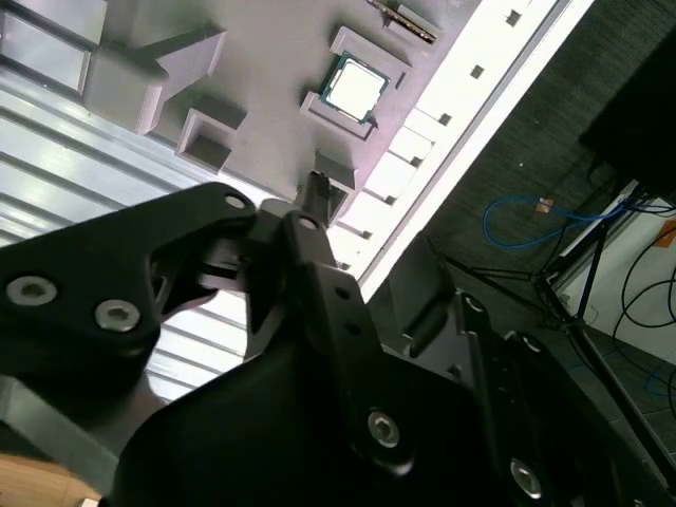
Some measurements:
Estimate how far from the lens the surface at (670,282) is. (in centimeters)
About 129.8 centimeters.
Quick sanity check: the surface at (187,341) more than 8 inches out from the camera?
Yes.
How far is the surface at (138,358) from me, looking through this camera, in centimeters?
Around 6.4 centimeters.
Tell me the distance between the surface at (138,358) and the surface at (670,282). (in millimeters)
Around 1639 millimeters.
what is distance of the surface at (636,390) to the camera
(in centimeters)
The camera is 163.4 centimeters from the surface at (636,390).
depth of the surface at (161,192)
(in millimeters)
It's 361 millimeters away.
